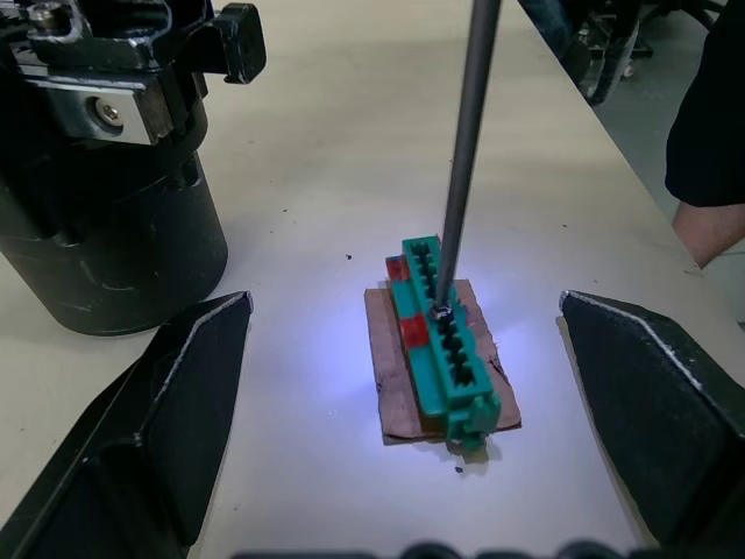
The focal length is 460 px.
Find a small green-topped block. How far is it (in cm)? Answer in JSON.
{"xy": [454, 387], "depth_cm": 8.7}
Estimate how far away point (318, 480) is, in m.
0.087
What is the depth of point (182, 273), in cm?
10.9
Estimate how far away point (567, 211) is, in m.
0.143
